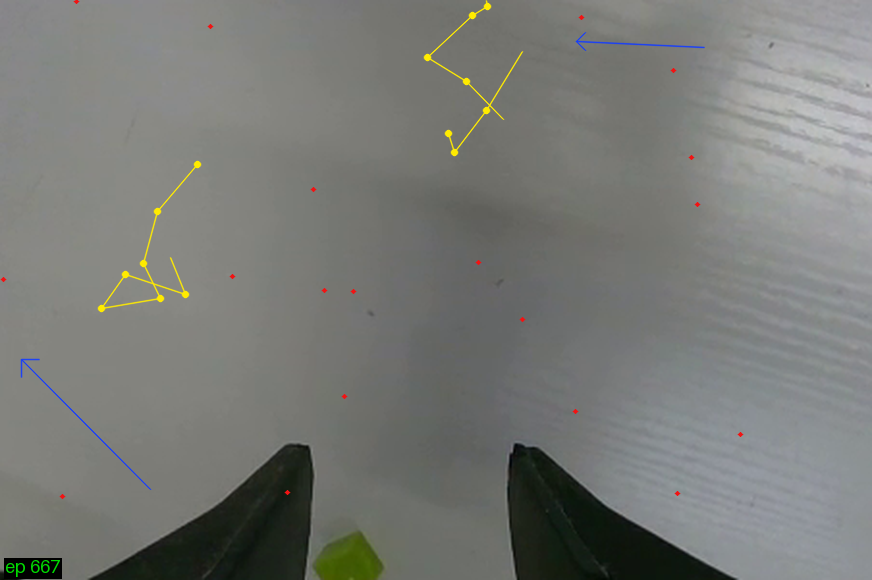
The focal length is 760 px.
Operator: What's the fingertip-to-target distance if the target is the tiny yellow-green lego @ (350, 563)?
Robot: 4.7 inches
